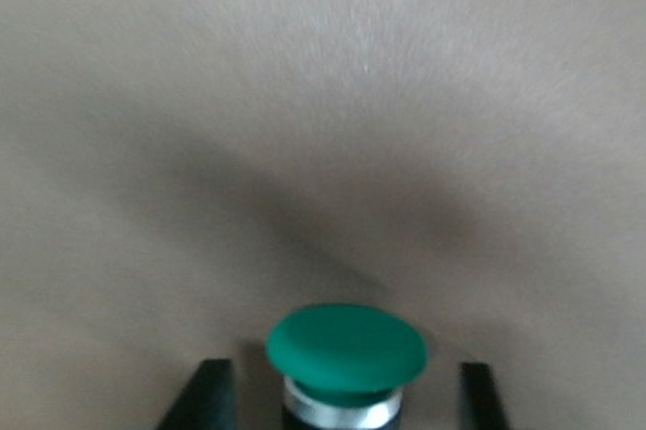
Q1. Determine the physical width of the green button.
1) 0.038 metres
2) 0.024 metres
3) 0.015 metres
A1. 1

